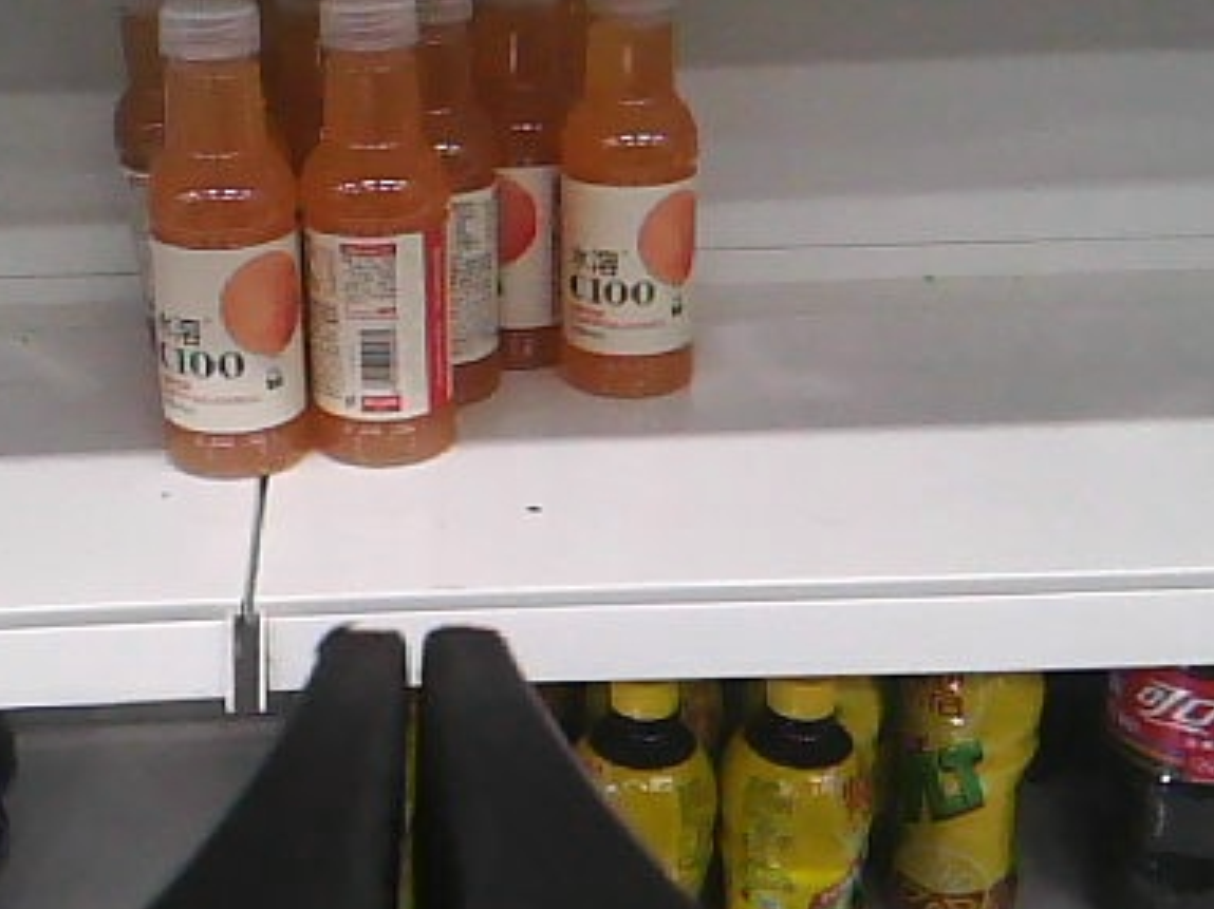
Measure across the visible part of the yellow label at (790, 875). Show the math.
True size ≈ 5.5 cm
Opposite edges: (728, 870), (855, 881)
Apparent size = sqrt((855 - 728)^2 + (881 - 870)^2) = 127 px
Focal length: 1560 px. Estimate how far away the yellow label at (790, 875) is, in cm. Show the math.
Distance from the camera = focal length * true size / apparent size = 1560 * 5.5 / 127 = 67.6 cm
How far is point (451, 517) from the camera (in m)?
0.632
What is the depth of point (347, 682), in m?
0.105
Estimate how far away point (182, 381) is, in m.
0.661
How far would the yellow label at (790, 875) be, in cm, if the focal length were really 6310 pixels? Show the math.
Distance from the camera = focal length * true size / apparent size = 6310 * 5.5 / 127 = 273.3 cm
